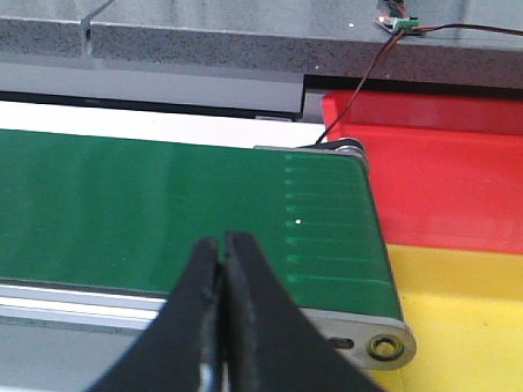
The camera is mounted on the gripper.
Is the yellow tray at [501, 322] left or right of the robot hand? Tell me briefly.
My answer: right.

Vertical offset of the yellow tray at [501, 322] w.r.t. gripper axis, tool frame. Answer in a sentence.
The yellow tray at [501, 322] is 165 mm down.

how far is the yellow tray at [501, 322] in front of gripper along the direction its pointing
Answer in a sentence.
The yellow tray at [501, 322] is 189 mm ahead.

